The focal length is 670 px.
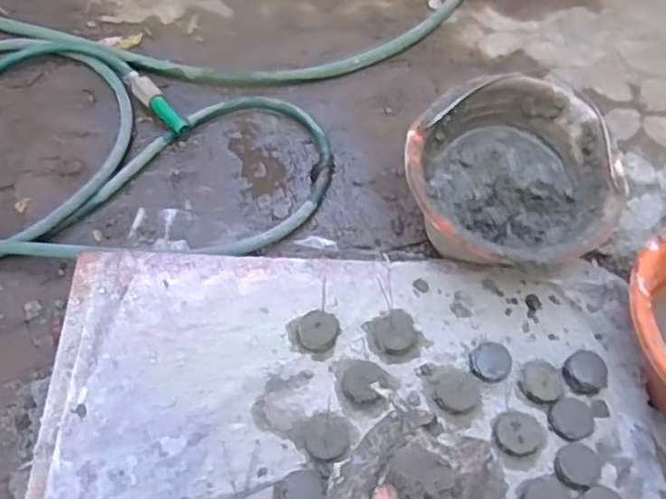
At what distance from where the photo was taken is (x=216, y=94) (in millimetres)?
1006

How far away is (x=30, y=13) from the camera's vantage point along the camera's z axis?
3.445 feet

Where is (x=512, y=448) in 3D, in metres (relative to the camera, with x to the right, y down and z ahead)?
(0.185, 0.205, 0.702)

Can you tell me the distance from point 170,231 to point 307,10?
1.506ft

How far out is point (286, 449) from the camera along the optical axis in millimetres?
698

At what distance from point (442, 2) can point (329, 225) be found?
1.512ft

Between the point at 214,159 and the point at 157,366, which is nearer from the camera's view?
the point at 157,366

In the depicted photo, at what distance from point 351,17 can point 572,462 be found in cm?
74.7

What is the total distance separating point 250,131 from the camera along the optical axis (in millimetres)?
970

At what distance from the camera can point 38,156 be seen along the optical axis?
91.0cm

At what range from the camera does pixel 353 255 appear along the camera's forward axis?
0.892 m

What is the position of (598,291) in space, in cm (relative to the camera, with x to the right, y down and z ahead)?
(30.6, 4.8, 78.9)

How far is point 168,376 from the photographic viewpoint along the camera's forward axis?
0.725 m

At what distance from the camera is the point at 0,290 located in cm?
82.0

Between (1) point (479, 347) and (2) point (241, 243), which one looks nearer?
(1) point (479, 347)

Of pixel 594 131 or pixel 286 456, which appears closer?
pixel 286 456

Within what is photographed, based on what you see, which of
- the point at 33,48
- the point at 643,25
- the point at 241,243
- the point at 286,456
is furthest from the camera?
the point at 643,25

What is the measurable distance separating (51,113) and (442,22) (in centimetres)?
62.2

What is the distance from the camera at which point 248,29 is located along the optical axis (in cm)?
107.4

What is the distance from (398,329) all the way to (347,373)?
76mm

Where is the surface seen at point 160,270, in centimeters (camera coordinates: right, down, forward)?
(-20.3, 2.5, 78.3)

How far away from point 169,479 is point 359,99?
0.608 metres

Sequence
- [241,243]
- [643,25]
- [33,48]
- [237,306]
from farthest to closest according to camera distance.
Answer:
1. [643,25]
2. [33,48]
3. [241,243]
4. [237,306]
